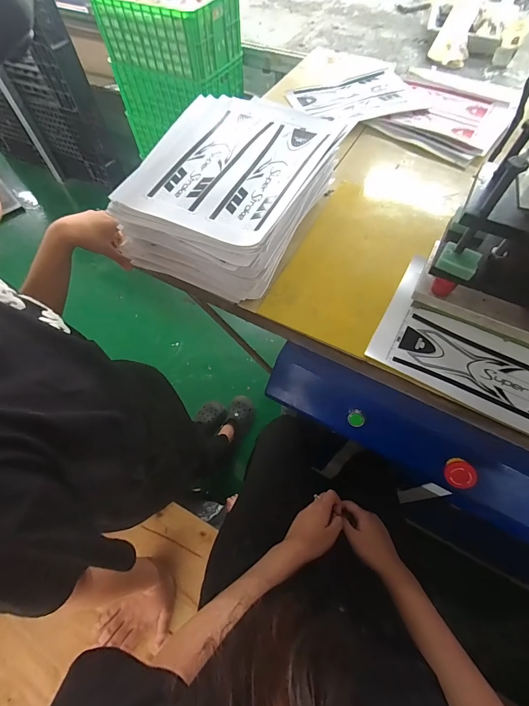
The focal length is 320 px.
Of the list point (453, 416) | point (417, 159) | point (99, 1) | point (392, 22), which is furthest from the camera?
point (392, 22)

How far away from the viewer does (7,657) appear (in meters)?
0.535

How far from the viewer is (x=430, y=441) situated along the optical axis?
48.5 cm

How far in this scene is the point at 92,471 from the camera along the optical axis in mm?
328

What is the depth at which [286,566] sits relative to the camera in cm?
44.4

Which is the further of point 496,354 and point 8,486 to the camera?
point 496,354

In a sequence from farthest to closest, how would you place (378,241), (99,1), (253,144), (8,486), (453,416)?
(99,1) > (378,241) > (253,144) > (453,416) > (8,486)

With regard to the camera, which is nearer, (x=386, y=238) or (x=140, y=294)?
(x=386, y=238)

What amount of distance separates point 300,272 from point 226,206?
0.546ft

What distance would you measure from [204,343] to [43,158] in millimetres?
1815

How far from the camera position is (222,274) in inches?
20.43

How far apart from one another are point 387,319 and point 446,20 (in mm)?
1993

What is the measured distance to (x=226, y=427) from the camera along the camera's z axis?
1378 millimetres

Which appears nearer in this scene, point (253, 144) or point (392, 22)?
point (253, 144)

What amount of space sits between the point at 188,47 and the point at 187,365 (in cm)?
140.9

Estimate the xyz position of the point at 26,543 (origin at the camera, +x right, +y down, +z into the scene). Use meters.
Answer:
(-0.174, 0.139, 0.236)

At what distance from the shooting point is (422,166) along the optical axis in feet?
2.359

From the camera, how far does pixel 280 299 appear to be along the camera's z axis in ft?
1.786

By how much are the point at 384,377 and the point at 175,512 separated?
471mm

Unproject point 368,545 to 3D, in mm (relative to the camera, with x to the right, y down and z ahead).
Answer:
(162, 300, 502)

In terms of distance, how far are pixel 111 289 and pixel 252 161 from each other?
148.2 cm

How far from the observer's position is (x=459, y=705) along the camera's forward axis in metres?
0.357

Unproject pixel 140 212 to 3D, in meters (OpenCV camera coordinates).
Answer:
(-0.186, -0.211, 0.484)
